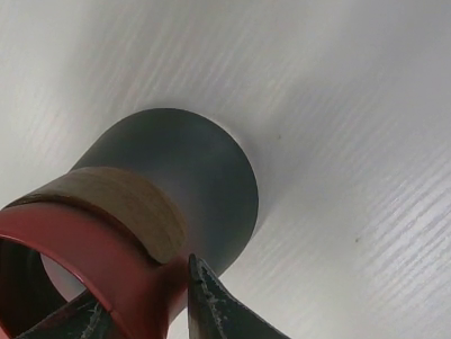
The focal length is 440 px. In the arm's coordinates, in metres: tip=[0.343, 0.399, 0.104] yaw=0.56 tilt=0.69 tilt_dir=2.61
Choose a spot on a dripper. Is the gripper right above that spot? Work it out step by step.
Dripper: at (138, 225)
Where the gripper would land: (221, 205)
Gap right in the picture ≈ 0.001 m
Gap up in the picture ≈ 0.021 m (measured parallel to the ground, though from here the point appears below the landing spot)
Picture right, in the arm's axes = (cos(yaw), sin(yaw)) = (cos(0.56), sin(0.56)) = (0.847, 0.531)
Picture up, in the arm's axes = (-sin(yaw), cos(yaw)) = (-0.531, 0.847)
Move = gap right × picture right + gap up × picture up = 0.001 × (0.847, 0.531) + 0.021 × (-0.531, 0.847) = (-0.010, 0.018) m
Goal = tip + move = (0.343, 0.399) + (-0.010, 0.018) = (0.333, 0.417) m
Distance to move = √((-0.010)² + 0.018²) = 0.021 m
Lined up (within 0.02 m)? 0.021 ≥ 0.02, so no
